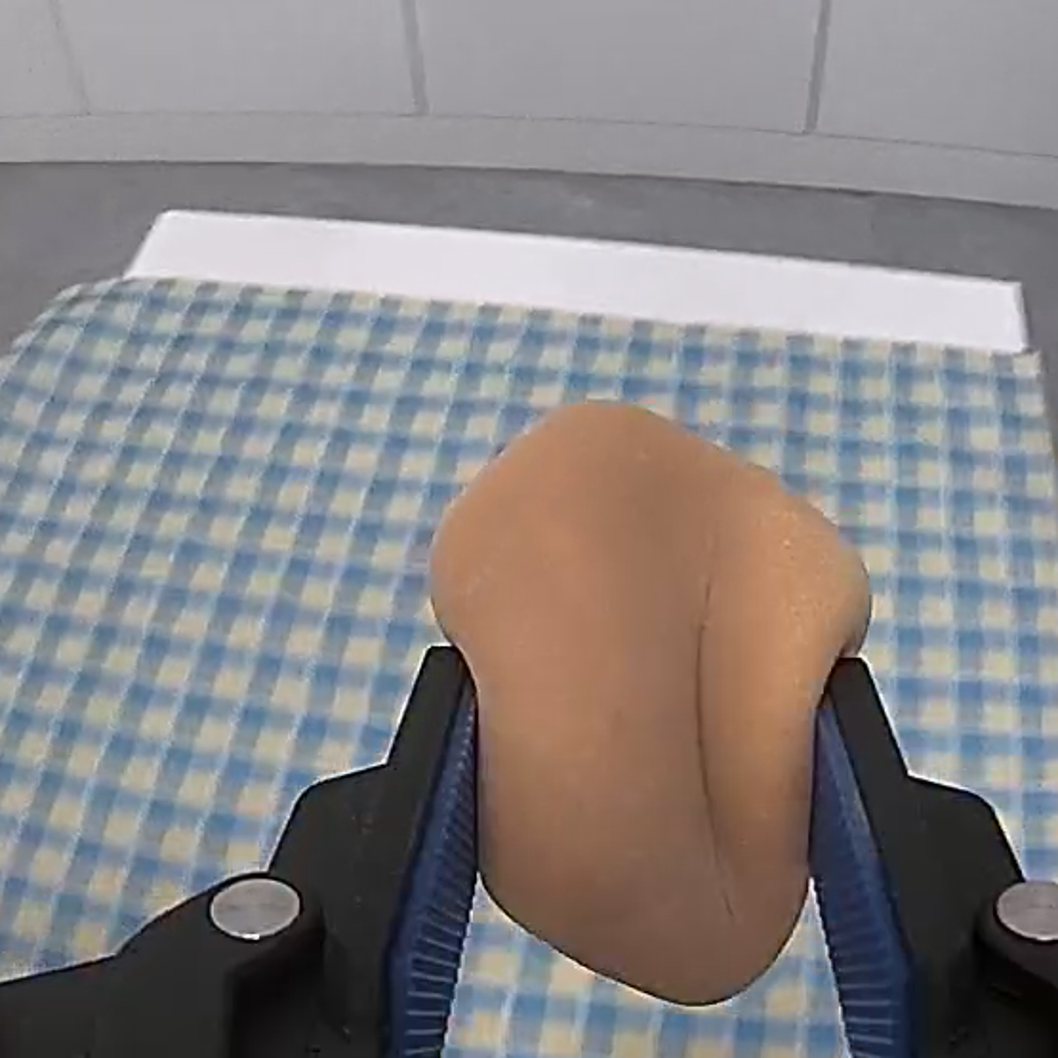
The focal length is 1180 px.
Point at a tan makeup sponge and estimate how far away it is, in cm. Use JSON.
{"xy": [651, 609], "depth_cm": 10.8}
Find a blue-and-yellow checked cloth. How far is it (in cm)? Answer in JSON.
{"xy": [153, 609], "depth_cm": 53.8}
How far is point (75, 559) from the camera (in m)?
0.555
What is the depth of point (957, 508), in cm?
58.2
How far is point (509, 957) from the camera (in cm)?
43.7
